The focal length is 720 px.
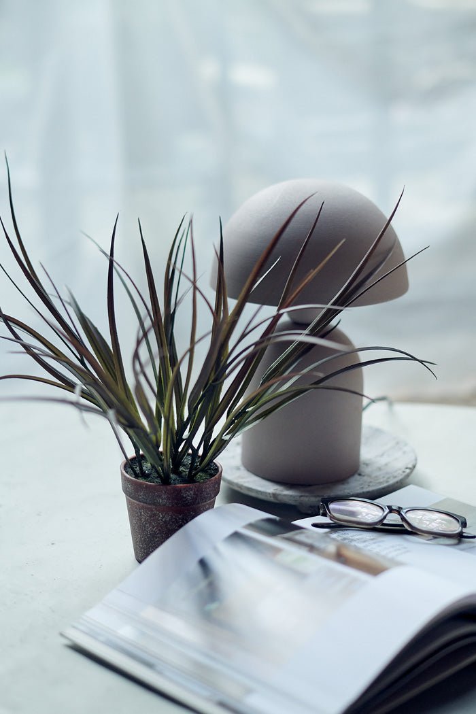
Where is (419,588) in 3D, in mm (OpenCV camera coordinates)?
(134, 170, 530)

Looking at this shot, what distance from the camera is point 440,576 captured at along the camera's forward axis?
1.88 ft

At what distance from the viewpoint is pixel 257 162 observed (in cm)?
179

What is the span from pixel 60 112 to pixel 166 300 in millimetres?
1212

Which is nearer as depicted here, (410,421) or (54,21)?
(410,421)

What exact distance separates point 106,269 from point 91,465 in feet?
2.95

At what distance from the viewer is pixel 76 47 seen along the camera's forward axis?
1704mm

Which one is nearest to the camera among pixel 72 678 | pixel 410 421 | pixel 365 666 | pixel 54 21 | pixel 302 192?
pixel 365 666

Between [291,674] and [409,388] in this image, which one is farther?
[409,388]

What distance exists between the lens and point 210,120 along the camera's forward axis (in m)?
1.79

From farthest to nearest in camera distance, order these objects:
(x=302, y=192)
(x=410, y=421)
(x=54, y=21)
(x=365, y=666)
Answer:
(x=54, y=21) → (x=410, y=421) → (x=302, y=192) → (x=365, y=666)

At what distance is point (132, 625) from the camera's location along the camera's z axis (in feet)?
1.86

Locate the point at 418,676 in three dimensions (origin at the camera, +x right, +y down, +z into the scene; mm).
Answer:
(134, 237, 533)

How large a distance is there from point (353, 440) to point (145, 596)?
1.24 ft

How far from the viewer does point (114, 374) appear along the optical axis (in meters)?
0.69

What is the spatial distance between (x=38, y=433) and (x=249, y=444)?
429 millimetres

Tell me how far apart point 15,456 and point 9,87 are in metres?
0.96

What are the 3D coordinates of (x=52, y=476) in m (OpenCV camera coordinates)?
(-0.25, 0.16, 0.99)

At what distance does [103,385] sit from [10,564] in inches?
9.4

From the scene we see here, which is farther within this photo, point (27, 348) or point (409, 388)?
point (409, 388)

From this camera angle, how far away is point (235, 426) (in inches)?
27.7

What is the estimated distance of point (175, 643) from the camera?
1.75 ft

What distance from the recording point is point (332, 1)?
5.43 ft
